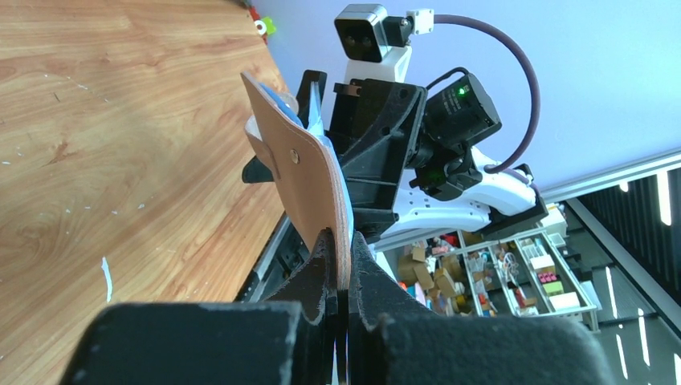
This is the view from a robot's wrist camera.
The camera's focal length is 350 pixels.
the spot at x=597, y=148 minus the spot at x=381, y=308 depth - 65.8 centimetres
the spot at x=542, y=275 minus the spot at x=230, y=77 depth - 376.4 centimetres
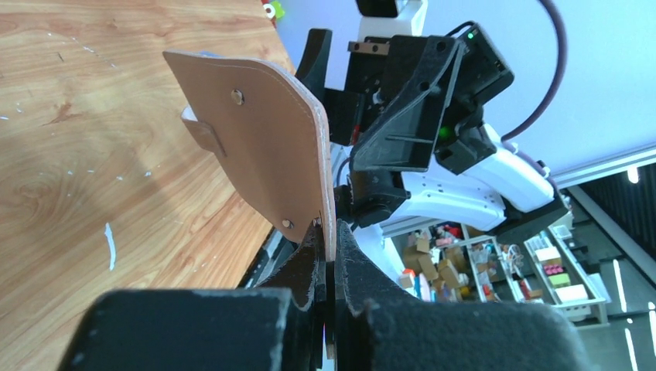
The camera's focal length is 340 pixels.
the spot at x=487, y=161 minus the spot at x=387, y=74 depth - 14.0 centimetres
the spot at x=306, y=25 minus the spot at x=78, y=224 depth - 47.8 centimetres
